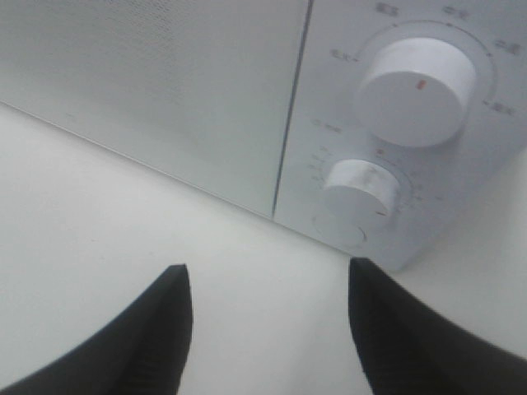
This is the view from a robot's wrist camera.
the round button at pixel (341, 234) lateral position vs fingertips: right: 0.054 m
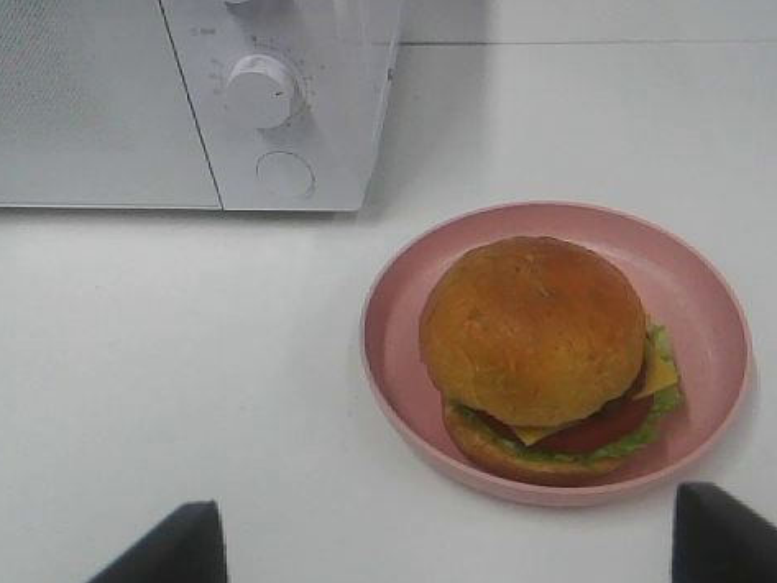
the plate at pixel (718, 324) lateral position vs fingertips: right: 0.161 m
